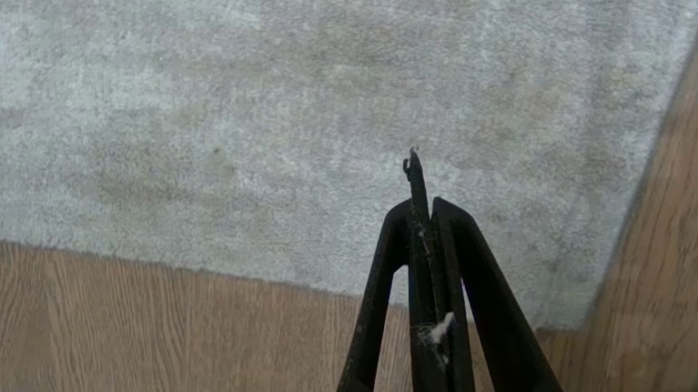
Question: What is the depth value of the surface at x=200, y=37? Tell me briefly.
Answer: The surface at x=200, y=37 sits about 45.6 centimeters away.

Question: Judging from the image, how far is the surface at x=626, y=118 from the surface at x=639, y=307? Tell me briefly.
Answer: The distance is about 17.9 centimeters.

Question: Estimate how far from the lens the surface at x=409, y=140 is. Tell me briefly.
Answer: It's roughly 46.8 centimeters from the lens.

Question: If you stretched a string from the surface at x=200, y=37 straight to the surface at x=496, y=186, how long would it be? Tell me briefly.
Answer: It comes to 25.3 centimeters.

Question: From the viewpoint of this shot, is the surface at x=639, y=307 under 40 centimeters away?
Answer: No

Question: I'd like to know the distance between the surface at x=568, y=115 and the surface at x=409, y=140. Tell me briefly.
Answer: Looks like 12.2 centimeters.

